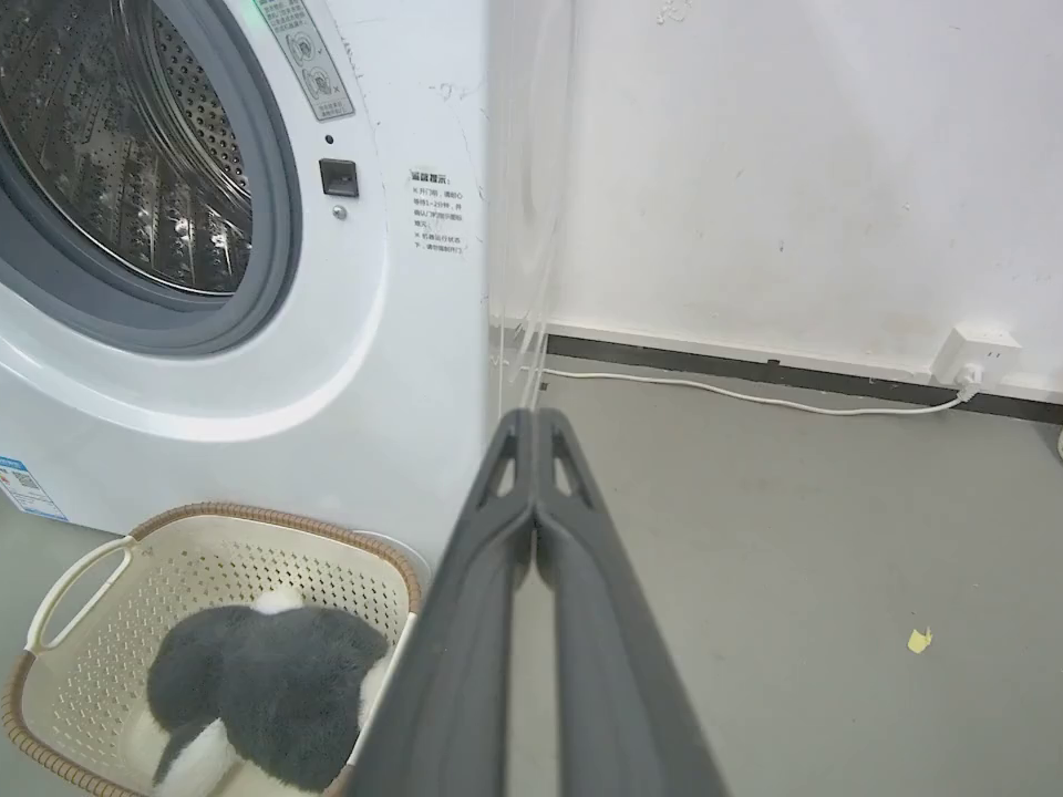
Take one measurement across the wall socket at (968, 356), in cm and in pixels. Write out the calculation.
Actual size ≈ 11.4 cm
Opposite edges: (939, 351), (1015, 364)
Size in pixels = √((1015 − 939)² + (364 − 351)²) = 77 px
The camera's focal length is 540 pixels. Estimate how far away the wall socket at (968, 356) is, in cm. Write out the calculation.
Depth = focal length × actual size ÷ size in pixels = 540 × 11.4 ÷ 77 = 79.9 cm
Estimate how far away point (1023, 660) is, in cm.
59.7
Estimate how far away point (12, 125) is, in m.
0.46
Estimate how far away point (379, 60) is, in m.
0.27
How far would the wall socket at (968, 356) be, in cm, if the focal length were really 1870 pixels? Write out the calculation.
Depth = focal length × actual size ÷ size in pixels = 1870 × 11.4 ÷ 77 = 276.9 cm
